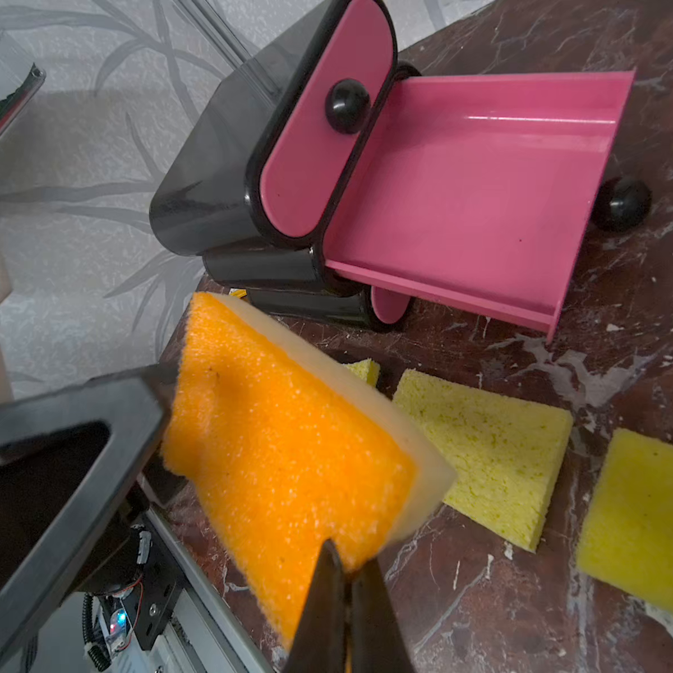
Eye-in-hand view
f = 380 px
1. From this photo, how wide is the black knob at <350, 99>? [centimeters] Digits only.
2.8
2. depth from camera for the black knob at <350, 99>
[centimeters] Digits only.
24.3
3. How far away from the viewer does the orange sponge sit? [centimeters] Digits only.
9.8
